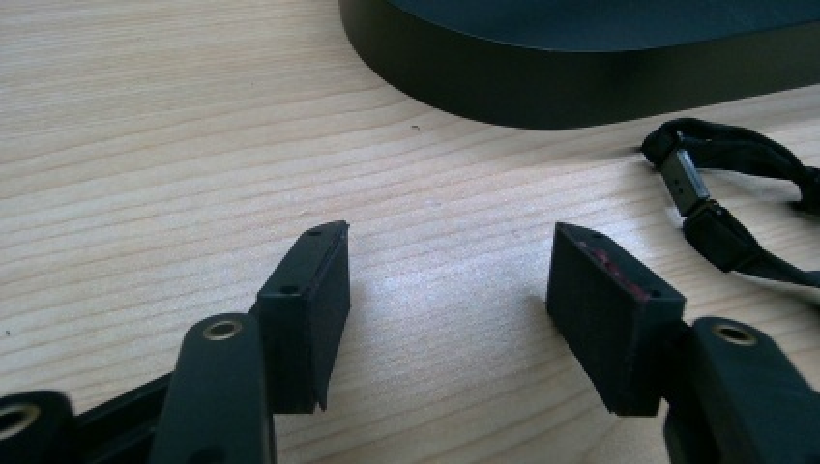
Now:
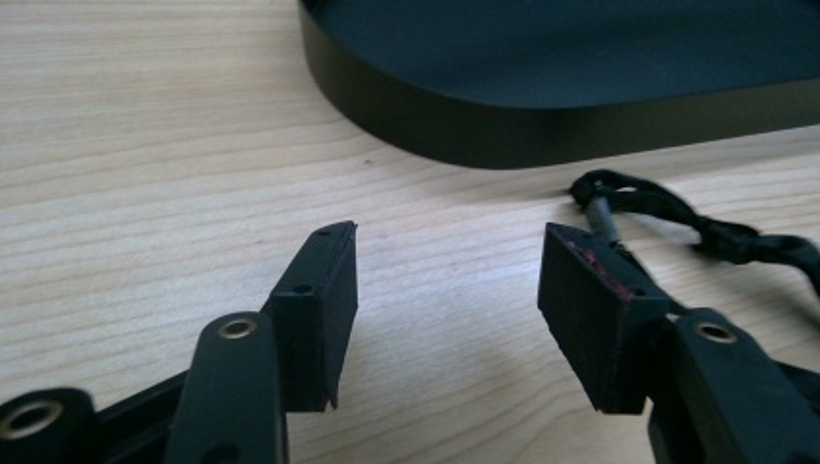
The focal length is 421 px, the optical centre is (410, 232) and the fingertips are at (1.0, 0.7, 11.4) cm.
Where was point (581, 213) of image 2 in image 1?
[655, 172]
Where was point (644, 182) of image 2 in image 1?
[736, 131]
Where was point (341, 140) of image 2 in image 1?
[385, 106]
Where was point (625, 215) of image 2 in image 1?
[707, 172]
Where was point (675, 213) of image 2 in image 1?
[772, 166]
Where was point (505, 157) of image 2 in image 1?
[561, 116]
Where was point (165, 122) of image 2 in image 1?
[203, 97]
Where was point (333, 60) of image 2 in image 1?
[363, 20]
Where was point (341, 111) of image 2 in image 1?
[380, 75]
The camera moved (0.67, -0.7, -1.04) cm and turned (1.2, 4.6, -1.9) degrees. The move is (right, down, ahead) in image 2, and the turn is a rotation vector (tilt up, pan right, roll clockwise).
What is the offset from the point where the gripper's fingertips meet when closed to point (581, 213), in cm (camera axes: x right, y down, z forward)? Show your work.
Match in image 1: (655, 172)
Lens distortion: small
Corrected for the turn = (655, 172) rotated by (-1.2, -4.6, 1.9) degrees = (613, 191)
Parallax in x = 613 - 581 = 32 px
Pixels from centre = 613 - 410 = 203 px
Depth = (focal length * move right - pixels from centre * move ahead) / parallax = (421 * 0.67 - 203 * (-1.04)) / 32 = (282.07 - (-211.12)) / 32 = 493.19 / 32 = 15.4 cm
Right of the camera = (x - centre x) * depth / focal length = (581 - 410) * 15.4 / 421 = 6.3 cm
Down from the camera = (y - centre y) * depth / focal length = (213 - 232) * 15.4 / 421 = -0.7 cm
From the fingertips = (right, down, depth) - fingertips = (6.3, -0.7, 15.4) - (1.0, 0.7, 11.4) = (5.3, -1.4, 4.0) cm
Between the fingers? no
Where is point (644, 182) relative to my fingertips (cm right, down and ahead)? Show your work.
Match in image 1: (736, 131)
Lens distortion: small
Corrected for the turn = (736, 131) rotated by (-1.2, -4.6, 1.9) degrees = (687, 155)
Parallax in x = 687 - 644 = 43 px
Pixels from centre = 687 - 410 = 277 px
Depth = (focal length * move right - pixels from centre * move ahead) / parallax = (421 * 0.67 - 277 * (-1.04)) / 43 = (282.07 - (-288.08)) / 43 = 570.15 / 43 = 13.3 cm
Right of the camera = (x - centre x) * depth / focal length = (644 - 410) * 13.3 / 421 = 7.4 cm
Down from the camera = (y - centre y) * depth / focal length = (182 - 232) * 13.3 / 421 = -1.6 cm
From the fingertips = (right, down, depth) - fingertips = (7.4, -1.6, 13.3) - (1.0, 0.7, 11.4) = (6.4, -2.3, 1.9) cm
Between the fingers? no
